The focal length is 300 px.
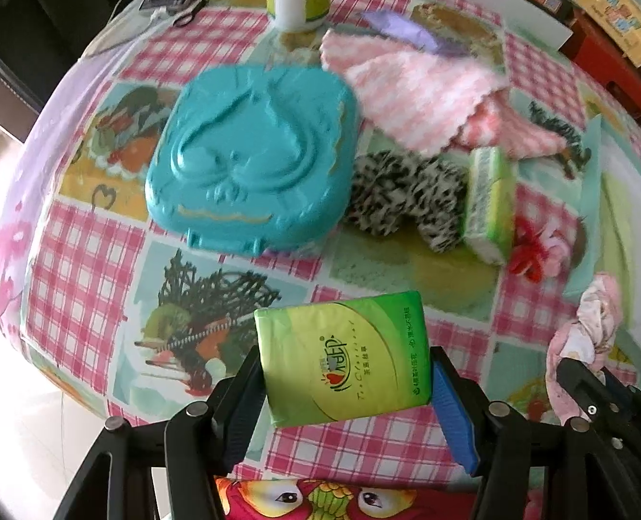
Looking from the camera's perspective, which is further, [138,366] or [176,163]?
[138,366]

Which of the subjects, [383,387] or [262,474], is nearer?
[383,387]

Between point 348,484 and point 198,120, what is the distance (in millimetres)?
207

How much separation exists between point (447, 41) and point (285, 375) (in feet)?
0.84

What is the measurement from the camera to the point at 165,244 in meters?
0.18

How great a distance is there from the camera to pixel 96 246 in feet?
0.57

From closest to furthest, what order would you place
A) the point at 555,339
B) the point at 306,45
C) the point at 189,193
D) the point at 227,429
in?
the point at 227,429, the point at 189,193, the point at 555,339, the point at 306,45

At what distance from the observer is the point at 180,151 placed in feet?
0.32

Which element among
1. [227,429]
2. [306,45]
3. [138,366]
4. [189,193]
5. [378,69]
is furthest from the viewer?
[306,45]

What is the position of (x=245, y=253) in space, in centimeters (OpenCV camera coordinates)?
(-2.6, -0.2, 10.2)

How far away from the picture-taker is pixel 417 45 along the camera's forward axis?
7.13 inches

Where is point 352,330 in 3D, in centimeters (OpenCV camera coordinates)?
(1.1, 2.4, 10.1)

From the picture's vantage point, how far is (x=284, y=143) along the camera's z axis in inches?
3.81

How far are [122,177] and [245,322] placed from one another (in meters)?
0.15

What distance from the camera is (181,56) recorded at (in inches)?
8.16

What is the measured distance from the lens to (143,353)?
0.533ft

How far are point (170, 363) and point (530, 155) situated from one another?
0.31 meters

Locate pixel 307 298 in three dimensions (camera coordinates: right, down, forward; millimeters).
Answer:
(-8, 23, 175)

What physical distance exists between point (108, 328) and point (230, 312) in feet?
0.32

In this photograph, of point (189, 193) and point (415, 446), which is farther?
point (415, 446)

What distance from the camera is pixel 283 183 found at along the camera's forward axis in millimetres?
96

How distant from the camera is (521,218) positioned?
165 mm

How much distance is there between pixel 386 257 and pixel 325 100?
0.11 metres
